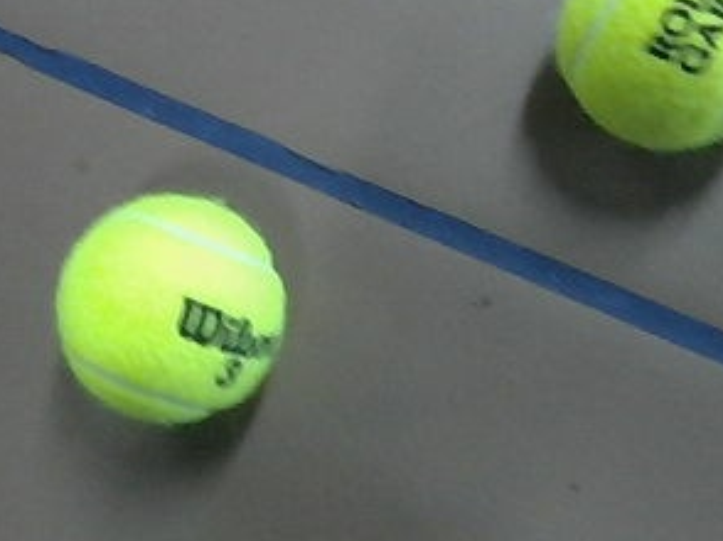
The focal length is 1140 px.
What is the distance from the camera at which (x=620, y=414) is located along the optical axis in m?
0.365

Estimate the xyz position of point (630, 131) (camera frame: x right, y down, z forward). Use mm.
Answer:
(81, -42, 340)

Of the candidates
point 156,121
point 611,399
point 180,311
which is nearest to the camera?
point 180,311

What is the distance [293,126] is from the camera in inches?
15.26

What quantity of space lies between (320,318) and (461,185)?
6.4cm

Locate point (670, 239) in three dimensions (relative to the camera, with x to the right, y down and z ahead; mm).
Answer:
(101, -10, 370)

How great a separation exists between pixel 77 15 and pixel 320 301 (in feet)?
0.437

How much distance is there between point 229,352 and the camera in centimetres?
32.5

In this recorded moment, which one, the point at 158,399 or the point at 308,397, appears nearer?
the point at 158,399

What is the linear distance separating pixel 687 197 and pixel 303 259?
0.421 feet

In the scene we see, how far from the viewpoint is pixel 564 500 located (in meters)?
0.363

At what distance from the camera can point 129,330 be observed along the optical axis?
32.0cm

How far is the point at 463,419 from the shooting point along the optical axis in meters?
0.369

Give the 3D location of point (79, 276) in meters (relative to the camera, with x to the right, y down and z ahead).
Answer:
(-0.081, 0.002, 0.327)

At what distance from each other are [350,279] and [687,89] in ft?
0.409

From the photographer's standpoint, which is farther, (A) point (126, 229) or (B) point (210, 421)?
(B) point (210, 421)

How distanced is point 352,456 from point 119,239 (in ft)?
0.349

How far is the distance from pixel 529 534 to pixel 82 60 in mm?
221

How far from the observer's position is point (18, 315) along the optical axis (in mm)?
388

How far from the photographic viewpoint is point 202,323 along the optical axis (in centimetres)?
32.0

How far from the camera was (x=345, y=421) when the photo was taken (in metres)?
0.373

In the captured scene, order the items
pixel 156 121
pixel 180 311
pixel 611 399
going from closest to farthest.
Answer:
pixel 180 311
pixel 611 399
pixel 156 121
